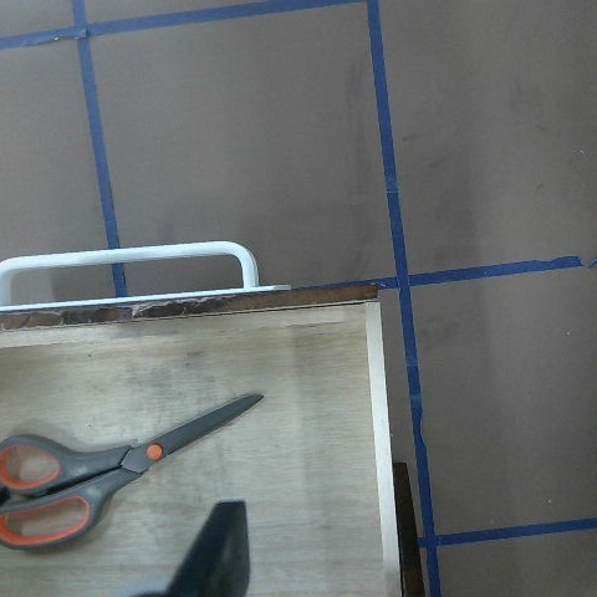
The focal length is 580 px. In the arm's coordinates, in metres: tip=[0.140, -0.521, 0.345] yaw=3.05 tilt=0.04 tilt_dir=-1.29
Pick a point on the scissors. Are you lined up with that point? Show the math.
Scissors: at (67, 485)
Spot straight below the gripper: (397, 343)
Gap right in the image ≈ -0.217 m
Gap up in the image ≈ -0.070 m
Image right, in the arm's axes = (cos(yaw), sin(yaw)) = (cos(3.05), sin(3.05)) = (-0.996, 0.091)
Image up, in the arm's axes = (-sin(yaw), cos(yaw)) = (-0.091, -0.996)
Move = gap right · image right + gap up · image up = -0.217 · (-0.996, 0.091) + (-0.070) · (-0.091, -0.996) = (0.223, 0.050) m
Target = tip + move = (0.140, -0.521) + (0.223, 0.050) = (0.363, -0.471) m
Length of the move = √(0.223² + 0.050²) = 0.229 m
Lined up (within 0.02 m)? 0.229 ≥ 0.02, so no
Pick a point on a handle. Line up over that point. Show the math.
Handle: at (47, 521)
Spot straight below the gripper: (397, 343)
Gap right in the image ≈ -0.233 m
Gap up in the image ≈ -0.094 m
Image right, in the arm's axes = (cos(yaw), sin(yaw)) = (cos(3.05), sin(3.05)) = (-0.996, 0.091)
Image up, in the arm's axes = (-sin(yaw), cos(yaw)) = (-0.091, -0.996)
Move = gap right · image right + gap up · image up = -0.233 · (-0.996, 0.091) + (-0.094) · (-0.091, -0.996) = (0.241, 0.072) m
Target = tip + move = (0.140, -0.521) + (0.241, 0.072) = (0.381, -0.449) m
Length of the move = √(0.241² + 0.072²) = 0.252 m
Lined up already (within 0.02 m)? 0.252 ≥ 0.02, so no
